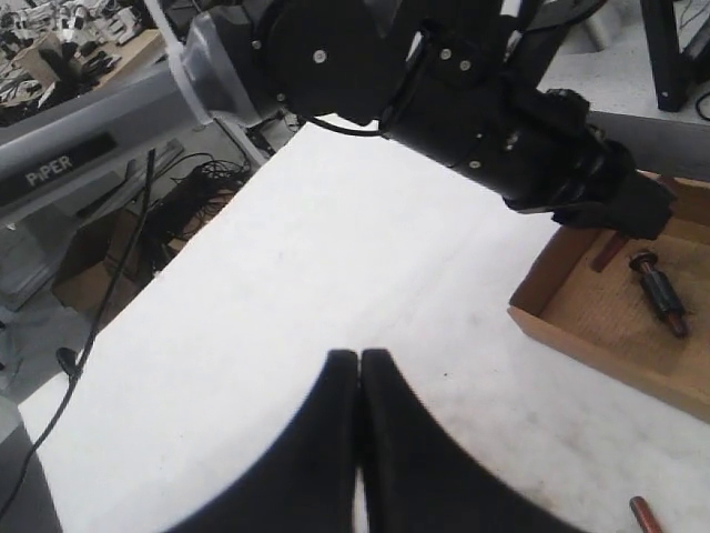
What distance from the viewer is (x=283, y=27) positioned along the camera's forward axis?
26.0 centimetres

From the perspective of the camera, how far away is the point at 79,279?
2.00 metres

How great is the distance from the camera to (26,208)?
0.30 metres

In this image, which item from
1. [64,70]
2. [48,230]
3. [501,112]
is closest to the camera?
[501,112]

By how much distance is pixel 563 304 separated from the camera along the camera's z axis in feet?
1.43

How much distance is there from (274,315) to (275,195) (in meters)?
0.22

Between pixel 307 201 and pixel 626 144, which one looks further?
pixel 307 201

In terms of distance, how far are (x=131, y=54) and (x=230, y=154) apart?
0.96 metres

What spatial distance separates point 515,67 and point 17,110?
6.301 feet

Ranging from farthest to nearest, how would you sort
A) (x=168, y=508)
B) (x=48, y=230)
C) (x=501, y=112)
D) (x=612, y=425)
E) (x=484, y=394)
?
1. (x=48, y=230)
2. (x=168, y=508)
3. (x=484, y=394)
4. (x=612, y=425)
5. (x=501, y=112)

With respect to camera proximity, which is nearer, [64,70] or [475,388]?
[475,388]

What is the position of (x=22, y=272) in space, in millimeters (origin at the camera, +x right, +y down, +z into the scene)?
(-1775, 163, 2915)

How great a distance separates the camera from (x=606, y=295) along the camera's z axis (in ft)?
1.39

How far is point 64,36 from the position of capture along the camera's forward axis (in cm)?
175.5

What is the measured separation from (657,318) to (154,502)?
465 millimetres

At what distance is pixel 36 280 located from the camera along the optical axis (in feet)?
9.18

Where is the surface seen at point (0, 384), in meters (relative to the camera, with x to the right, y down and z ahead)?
(-1.483, 0.595, 2.280)

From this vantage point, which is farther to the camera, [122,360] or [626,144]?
[122,360]

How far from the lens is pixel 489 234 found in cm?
52.3

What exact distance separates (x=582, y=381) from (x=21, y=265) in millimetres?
3270

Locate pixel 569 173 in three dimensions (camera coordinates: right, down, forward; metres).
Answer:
(0.118, -0.038, 0.300)

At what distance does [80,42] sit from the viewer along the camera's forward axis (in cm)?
179.2

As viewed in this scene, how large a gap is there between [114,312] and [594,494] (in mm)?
2066
